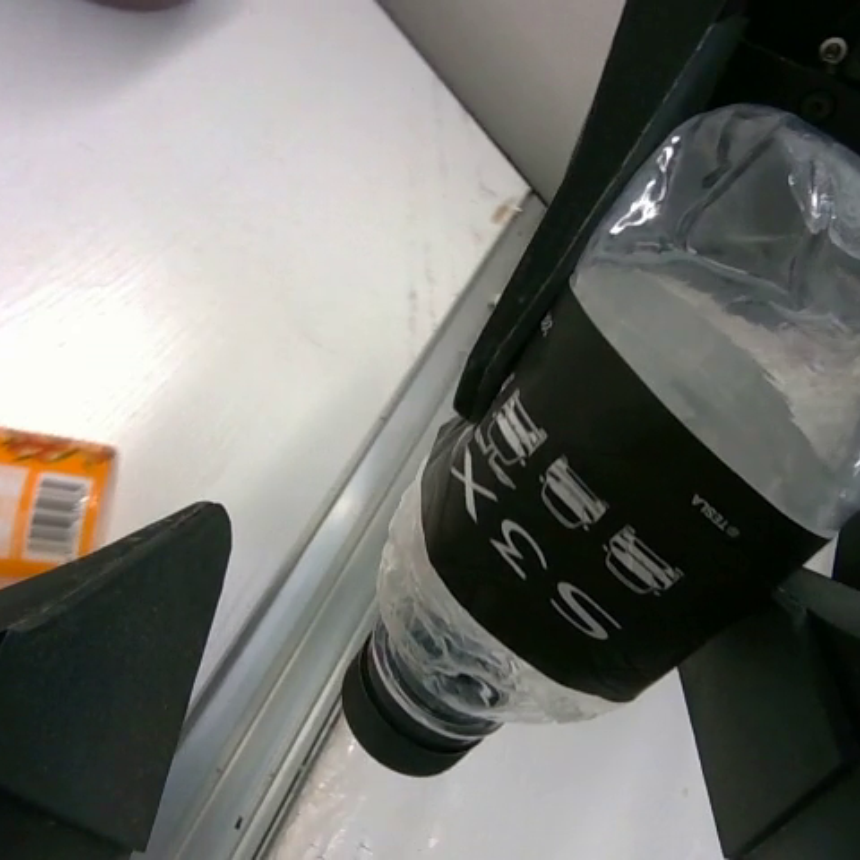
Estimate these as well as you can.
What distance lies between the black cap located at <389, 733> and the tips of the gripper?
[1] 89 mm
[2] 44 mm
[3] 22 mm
2
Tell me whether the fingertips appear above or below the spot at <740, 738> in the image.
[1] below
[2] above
2
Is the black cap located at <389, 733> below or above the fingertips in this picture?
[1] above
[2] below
2
